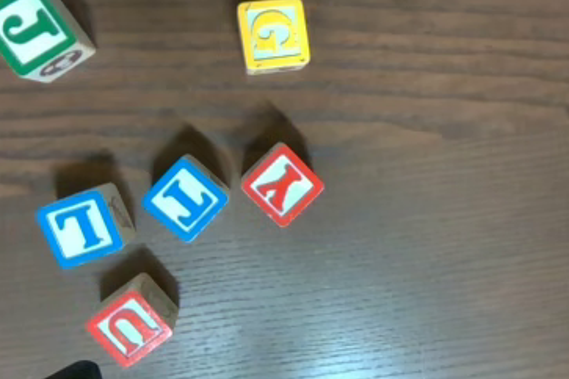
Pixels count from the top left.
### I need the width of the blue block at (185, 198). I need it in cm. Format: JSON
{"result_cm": 3.1}

